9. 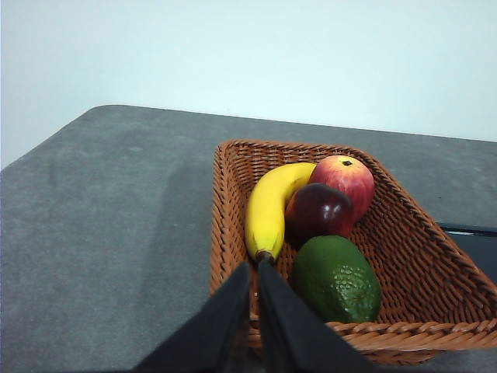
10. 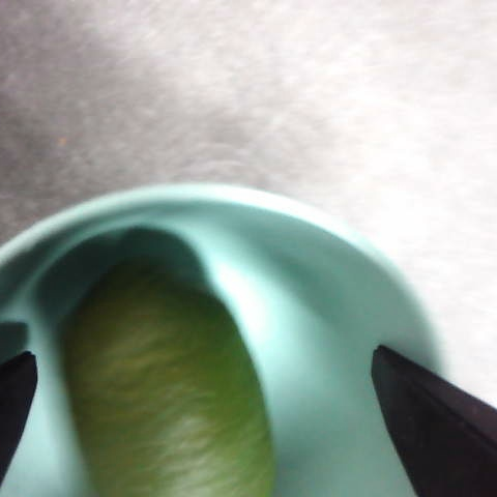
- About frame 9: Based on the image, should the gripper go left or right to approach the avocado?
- right
